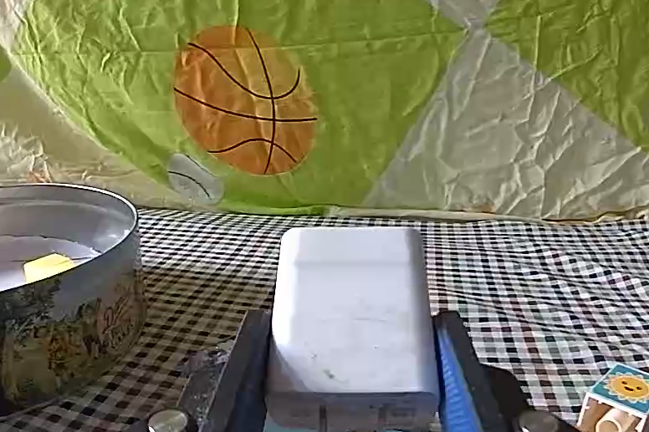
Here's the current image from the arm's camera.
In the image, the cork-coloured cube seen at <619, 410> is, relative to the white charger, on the right.
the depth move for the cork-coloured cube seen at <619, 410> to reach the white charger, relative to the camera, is closer
